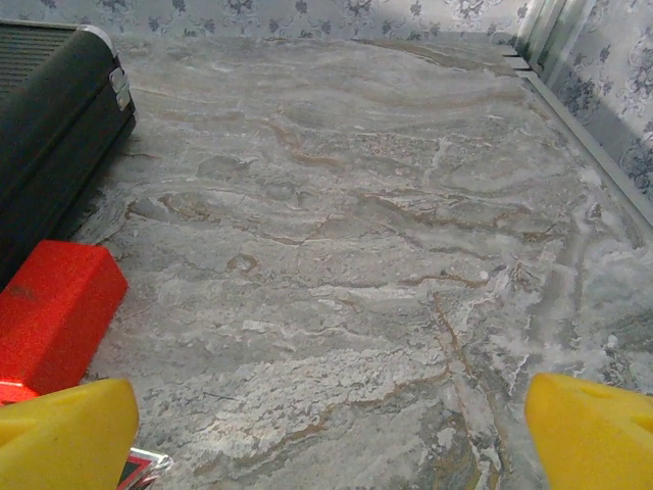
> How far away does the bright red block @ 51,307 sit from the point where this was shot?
Roughly 0.147m
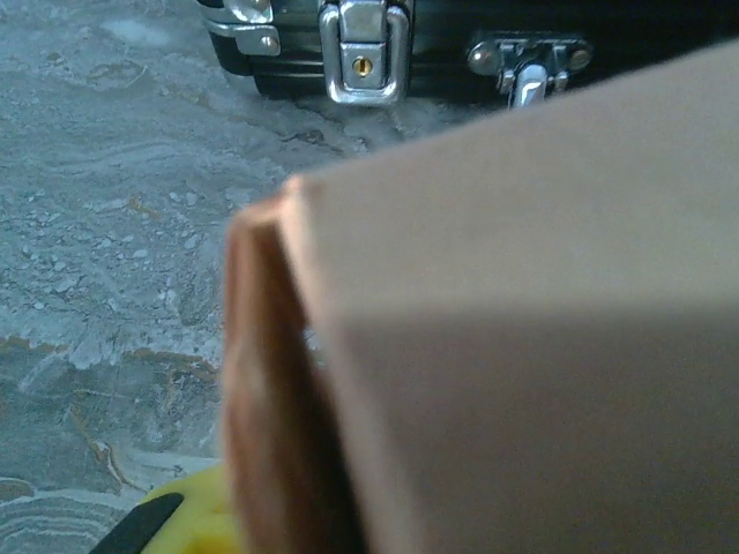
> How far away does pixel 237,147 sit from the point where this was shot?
Roughly 0.158m
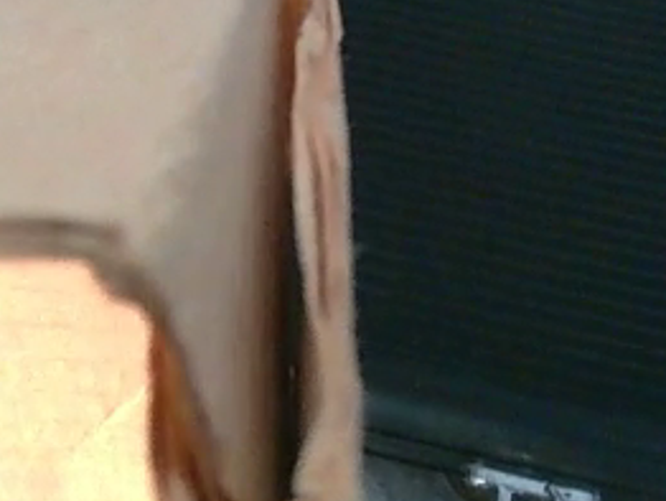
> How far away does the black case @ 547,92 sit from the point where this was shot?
Roughly 0.272m
